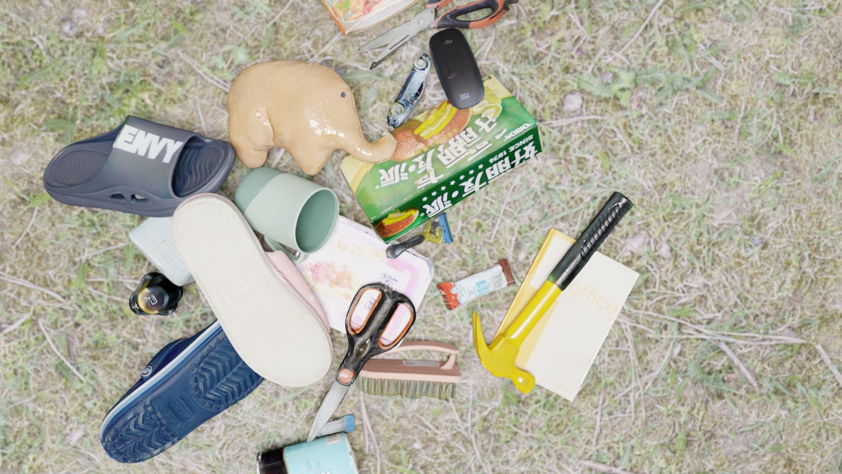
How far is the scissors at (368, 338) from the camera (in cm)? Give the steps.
Edges: (396, 291), (307, 440)
True size across the line of sight ≈ 22.3 cm
Size in the image = √((396 - 307)² + (440 - 291)²) = 174 px
Focal length ≈ 600 px
Distance from the camera = focal length × true size / size in the image = 600 × 22.3 / 174 = 76.9 cm
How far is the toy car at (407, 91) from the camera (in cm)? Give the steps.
Edges: (429, 57), (392, 128)
True size across the line of sight ≈ 10.6 cm
Size in the image = √((429 - 392)² + (128 - 57)²) = 80 px
Distance from the camera = focal length × true size / size in the image = 600 × 10.6 / 80 = 79.5 cm
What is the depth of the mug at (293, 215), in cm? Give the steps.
Edges: (235, 192), (334, 228)
True size across the line of sight ≈ 12.9 cm
Size in the image = √((334 - 235)² + (228 - 192)²) = 105 px
Distance from the camera = focal length × true size / size in the image = 600 × 12.9 / 105 = 73.7 cm
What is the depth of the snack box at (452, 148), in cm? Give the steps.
Edges: (358, 205), (524, 107)
True size across the line of sight ≈ 24.6 cm
Size in the image = √((524 - 358)² + (205 - 107)²) = 193 px
Distance from the camera = focal length × true size / size in the image = 600 × 24.6 / 193 = 76.5 cm
